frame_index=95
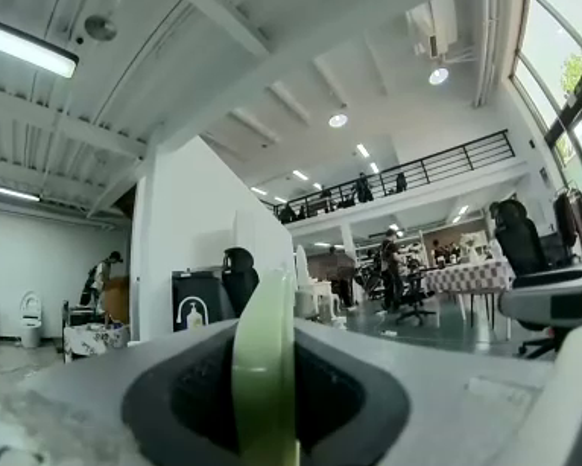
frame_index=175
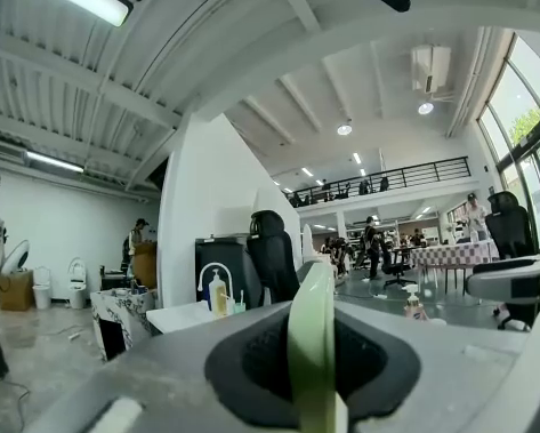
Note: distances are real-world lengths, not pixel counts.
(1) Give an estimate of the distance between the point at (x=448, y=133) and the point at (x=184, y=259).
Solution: ~8.32 m.
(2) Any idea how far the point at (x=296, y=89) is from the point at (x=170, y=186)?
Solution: ~5.49 m.
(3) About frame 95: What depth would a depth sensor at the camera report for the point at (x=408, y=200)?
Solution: ~6.20 m.
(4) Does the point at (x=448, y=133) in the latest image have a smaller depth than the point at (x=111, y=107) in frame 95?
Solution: No.
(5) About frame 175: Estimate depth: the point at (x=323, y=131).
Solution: ~6.90 m.
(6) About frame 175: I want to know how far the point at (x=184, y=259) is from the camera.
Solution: ~1.51 m.
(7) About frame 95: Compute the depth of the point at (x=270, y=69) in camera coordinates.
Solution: ~1.39 m.
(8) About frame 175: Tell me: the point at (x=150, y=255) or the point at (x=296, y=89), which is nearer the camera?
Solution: The point at (x=150, y=255).
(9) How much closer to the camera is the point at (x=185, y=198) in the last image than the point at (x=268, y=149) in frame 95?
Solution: 6.73 m.
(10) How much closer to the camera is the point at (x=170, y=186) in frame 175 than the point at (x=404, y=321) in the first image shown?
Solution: 1.79 m.
